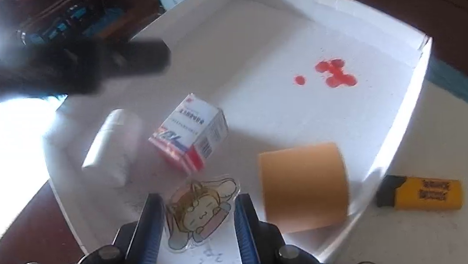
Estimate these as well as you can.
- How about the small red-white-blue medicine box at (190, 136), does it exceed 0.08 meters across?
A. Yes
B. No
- B
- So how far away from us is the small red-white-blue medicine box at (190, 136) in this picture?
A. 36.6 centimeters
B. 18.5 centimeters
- B
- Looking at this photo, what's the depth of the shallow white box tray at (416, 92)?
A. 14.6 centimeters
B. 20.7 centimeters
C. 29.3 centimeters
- A
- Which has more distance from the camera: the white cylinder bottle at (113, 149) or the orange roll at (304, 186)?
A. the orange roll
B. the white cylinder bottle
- B
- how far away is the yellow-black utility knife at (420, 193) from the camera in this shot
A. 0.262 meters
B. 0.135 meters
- B
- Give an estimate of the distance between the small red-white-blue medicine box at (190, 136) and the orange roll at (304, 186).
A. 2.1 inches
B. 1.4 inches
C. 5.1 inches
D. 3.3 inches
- D
